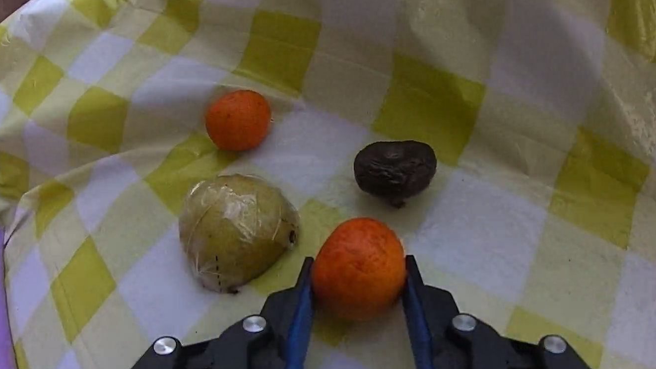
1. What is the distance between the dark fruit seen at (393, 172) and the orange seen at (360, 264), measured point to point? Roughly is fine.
0.05 metres
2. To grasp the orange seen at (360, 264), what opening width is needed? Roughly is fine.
0.03 metres
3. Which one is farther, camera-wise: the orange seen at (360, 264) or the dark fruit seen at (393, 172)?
the dark fruit
